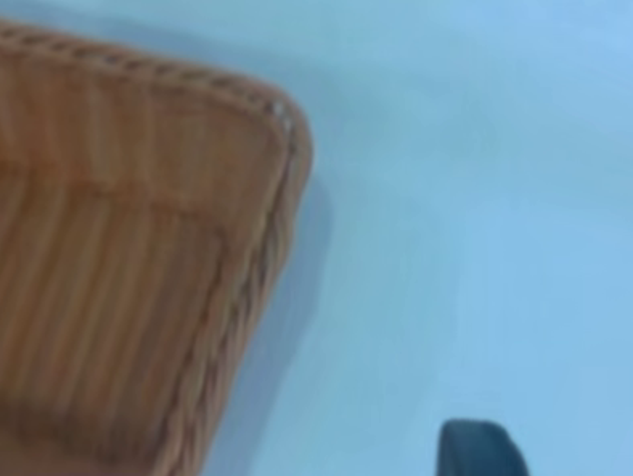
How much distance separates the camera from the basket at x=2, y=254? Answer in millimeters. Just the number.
462

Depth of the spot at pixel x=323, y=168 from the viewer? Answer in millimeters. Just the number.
482

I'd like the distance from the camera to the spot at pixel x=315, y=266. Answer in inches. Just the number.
18.3

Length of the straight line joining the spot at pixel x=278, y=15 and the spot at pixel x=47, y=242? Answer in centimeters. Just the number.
16.9

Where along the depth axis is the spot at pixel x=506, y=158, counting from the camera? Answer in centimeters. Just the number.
47.9

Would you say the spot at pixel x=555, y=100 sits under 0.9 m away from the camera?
yes

